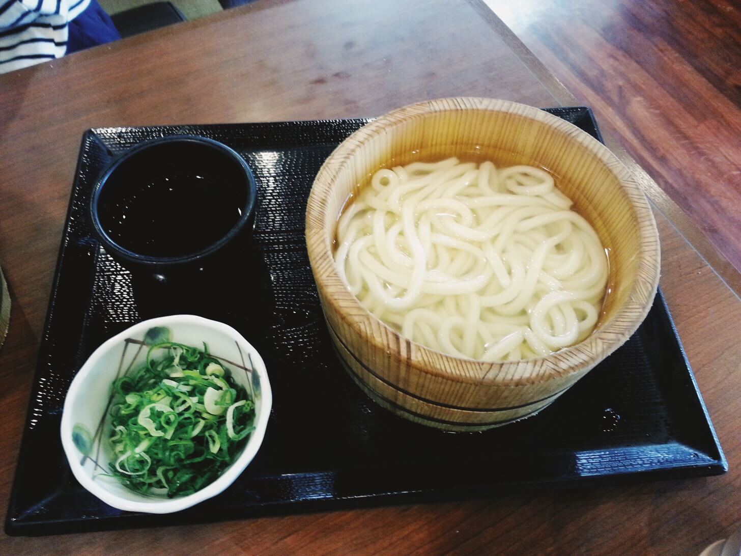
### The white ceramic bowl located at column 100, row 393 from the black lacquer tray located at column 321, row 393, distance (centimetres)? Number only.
13.0

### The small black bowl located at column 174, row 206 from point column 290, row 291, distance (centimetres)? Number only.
9.5

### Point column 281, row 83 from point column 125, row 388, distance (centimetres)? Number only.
32.5

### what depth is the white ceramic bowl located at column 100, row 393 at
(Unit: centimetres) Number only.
39.2

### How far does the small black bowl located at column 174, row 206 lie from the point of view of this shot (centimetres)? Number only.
45.9

